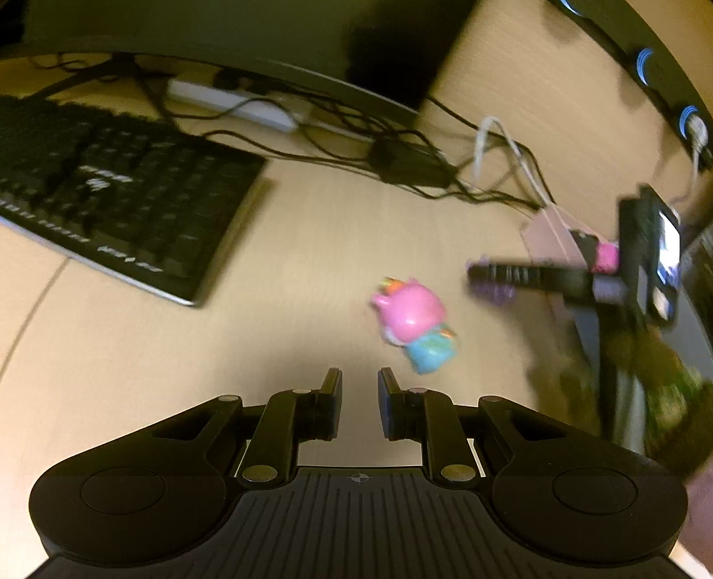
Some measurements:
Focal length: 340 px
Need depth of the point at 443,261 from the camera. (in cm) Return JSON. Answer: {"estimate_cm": 31.6}
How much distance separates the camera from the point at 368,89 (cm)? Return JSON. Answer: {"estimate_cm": 24.9}
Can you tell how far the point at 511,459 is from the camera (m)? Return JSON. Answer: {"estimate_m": 0.062}
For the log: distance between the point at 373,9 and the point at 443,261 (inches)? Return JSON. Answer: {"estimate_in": 9.4}
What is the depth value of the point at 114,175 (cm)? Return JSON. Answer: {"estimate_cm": 18.0}
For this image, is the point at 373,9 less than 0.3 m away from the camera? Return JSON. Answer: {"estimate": true}
